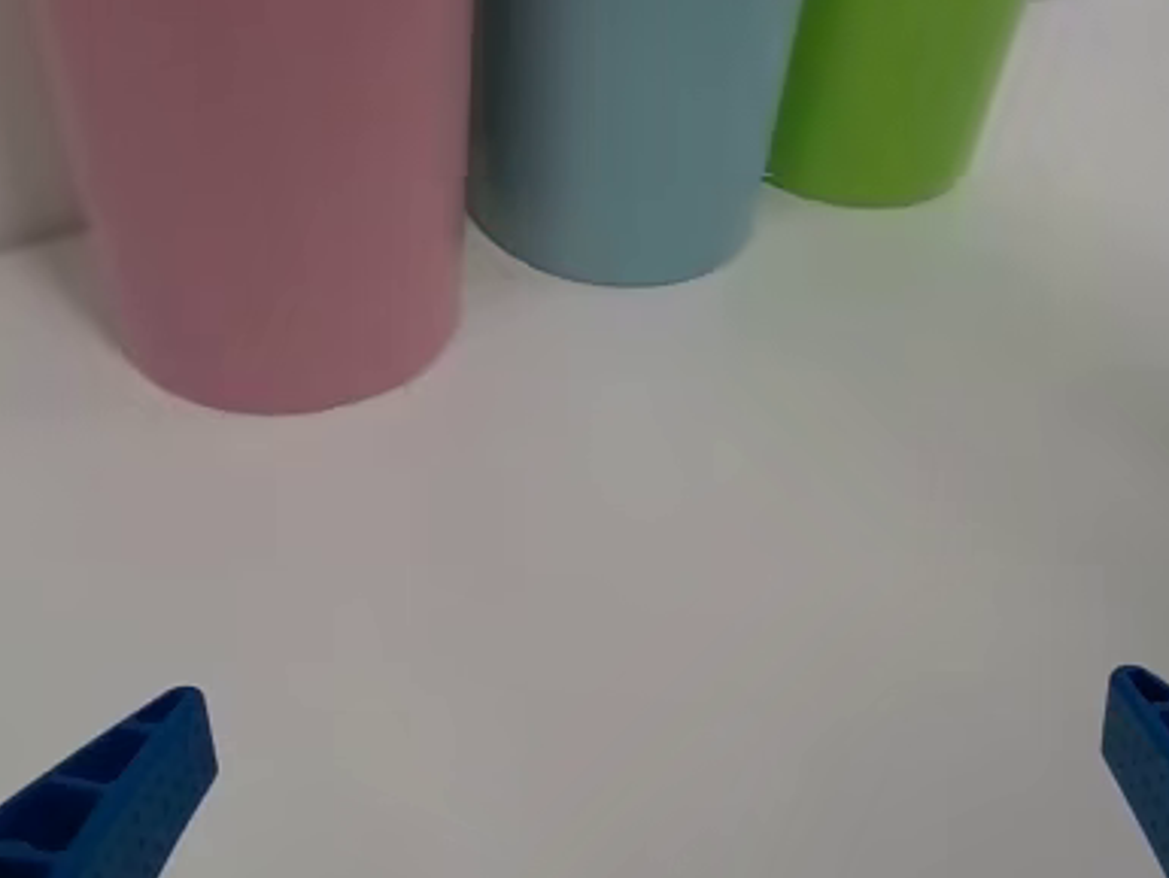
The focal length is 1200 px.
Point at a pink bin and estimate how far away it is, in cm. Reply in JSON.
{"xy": [250, 68], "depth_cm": 38.6}
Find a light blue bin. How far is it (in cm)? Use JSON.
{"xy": [654, 7], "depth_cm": 48.8}
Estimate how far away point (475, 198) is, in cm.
60.1
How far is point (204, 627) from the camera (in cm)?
40.2
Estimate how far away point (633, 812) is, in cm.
36.7
